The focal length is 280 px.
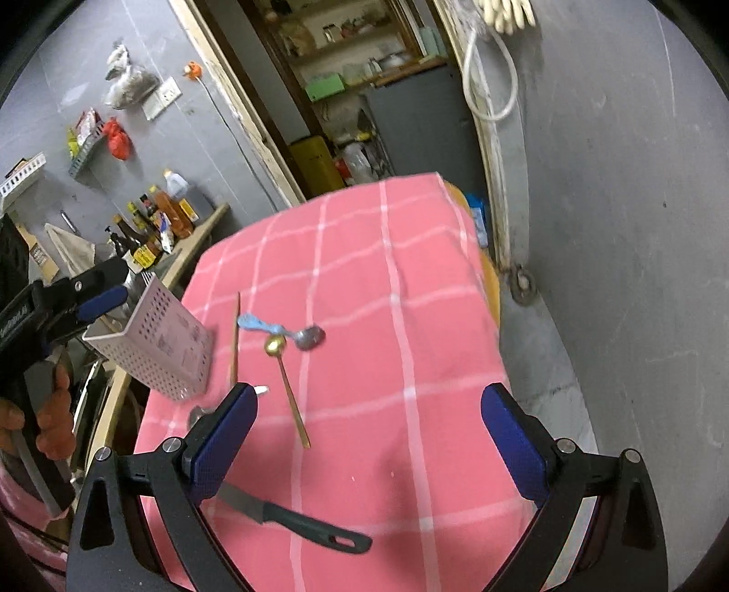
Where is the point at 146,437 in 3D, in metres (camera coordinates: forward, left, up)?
(0.269, 0.305, -0.180)

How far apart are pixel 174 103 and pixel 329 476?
1.064m

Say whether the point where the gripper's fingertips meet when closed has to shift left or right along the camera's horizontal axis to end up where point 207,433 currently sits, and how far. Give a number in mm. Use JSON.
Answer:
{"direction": "left", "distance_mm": 51}

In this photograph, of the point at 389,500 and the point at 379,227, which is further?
the point at 379,227

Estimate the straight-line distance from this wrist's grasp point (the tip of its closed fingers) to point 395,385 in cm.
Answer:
9.7

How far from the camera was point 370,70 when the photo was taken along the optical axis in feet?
4.406

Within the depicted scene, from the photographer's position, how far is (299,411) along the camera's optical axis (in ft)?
0.779

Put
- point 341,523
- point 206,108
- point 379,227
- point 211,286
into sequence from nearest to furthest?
1. point 341,523
2. point 379,227
3. point 211,286
4. point 206,108

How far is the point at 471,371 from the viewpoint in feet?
0.668

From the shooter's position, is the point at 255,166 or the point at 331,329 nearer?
the point at 331,329

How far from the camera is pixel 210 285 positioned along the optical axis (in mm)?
439

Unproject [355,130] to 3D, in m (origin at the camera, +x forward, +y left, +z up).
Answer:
(1.729, 0.074, 1.269)

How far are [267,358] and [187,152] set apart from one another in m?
0.879

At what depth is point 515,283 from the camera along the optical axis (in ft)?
3.356

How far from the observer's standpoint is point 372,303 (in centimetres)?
28.6

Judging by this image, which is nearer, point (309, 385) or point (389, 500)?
point (389, 500)

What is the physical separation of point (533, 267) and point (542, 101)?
0.695m

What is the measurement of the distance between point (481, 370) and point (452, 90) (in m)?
1.181

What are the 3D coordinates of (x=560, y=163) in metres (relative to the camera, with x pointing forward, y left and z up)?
(0.529, -0.506, 0.376)

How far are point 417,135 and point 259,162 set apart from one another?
2.181 feet

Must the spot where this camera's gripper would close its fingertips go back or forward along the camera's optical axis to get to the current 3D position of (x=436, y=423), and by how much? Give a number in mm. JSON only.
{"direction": "forward", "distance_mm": 58}

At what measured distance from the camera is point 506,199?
2.794ft

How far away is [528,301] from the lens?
38.89 inches

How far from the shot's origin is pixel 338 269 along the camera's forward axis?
0.346m

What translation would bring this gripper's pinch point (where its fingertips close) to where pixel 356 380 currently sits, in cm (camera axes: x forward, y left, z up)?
(10.9, 1.0, -2.6)

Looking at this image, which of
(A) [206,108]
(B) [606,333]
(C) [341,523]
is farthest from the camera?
(A) [206,108]

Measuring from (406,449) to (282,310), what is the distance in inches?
8.87
